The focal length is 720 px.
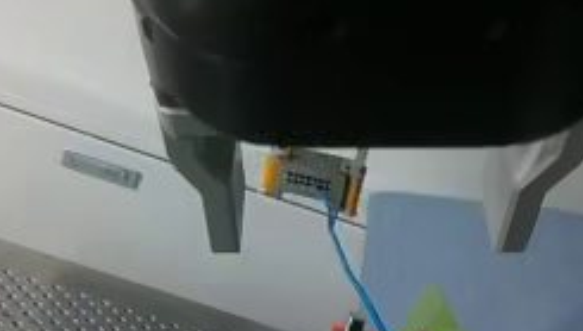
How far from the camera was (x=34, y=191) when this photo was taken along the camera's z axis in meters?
1.110

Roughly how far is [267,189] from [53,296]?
9.19 inches

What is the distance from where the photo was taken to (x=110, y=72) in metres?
1.324

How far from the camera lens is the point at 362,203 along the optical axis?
1.142 metres

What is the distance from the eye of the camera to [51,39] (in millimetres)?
1313

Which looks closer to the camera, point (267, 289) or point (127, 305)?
point (127, 305)

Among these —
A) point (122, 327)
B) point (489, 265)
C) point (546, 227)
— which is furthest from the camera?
point (546, 227)

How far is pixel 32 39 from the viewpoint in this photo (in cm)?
131.3

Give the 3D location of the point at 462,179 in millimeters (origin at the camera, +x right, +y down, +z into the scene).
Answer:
(289, 24, 1213)

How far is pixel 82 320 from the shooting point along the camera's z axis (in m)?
0.552

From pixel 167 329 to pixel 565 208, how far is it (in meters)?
0.927

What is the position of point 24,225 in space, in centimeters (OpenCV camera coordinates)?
(-40.8, 9.2, 111.7)

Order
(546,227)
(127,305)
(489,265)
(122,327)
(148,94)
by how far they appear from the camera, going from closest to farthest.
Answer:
(122,327)
(127,305)
(489,265)
(546,227)
(148,94)

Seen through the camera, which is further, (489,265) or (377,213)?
(377,213)

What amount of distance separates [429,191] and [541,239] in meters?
0.213

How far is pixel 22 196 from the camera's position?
1.112 meters

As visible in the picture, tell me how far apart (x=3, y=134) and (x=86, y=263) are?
228mm

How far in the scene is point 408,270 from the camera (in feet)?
3.282

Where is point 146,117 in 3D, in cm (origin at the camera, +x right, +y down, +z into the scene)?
(-25.2, -8.2, 127.2)

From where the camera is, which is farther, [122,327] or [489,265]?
[489,265]

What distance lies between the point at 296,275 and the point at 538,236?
371 millimetres

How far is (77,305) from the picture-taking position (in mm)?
571
